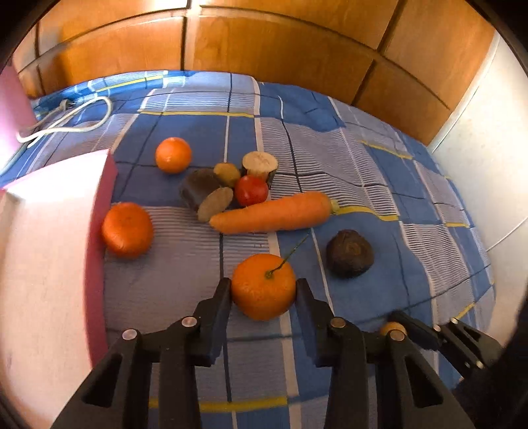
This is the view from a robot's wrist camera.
Would the carrot make it through a 60 millimetres-wide passage? Answer yes or no. Answer: yes
How far does the carrot lie from the point of view of this shot? Answer: 158 millimetres
